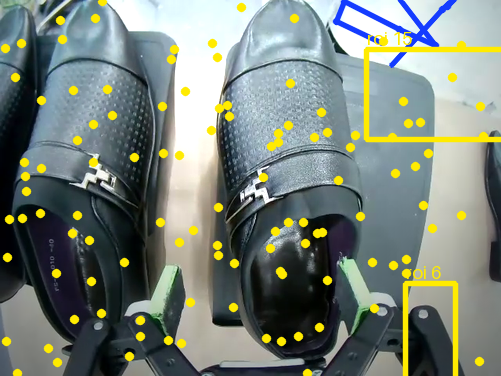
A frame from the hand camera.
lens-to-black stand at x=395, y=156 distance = 10 inches
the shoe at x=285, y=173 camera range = 6 inches
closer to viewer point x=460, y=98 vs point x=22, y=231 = Point x=22, y=231
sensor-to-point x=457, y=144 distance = 15 inches
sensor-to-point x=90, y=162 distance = 6 inches
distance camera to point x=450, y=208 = 14 inches
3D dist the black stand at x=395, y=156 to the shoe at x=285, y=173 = 6 inches
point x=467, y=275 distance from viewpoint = 14 inches
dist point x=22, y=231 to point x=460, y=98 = 23 inches
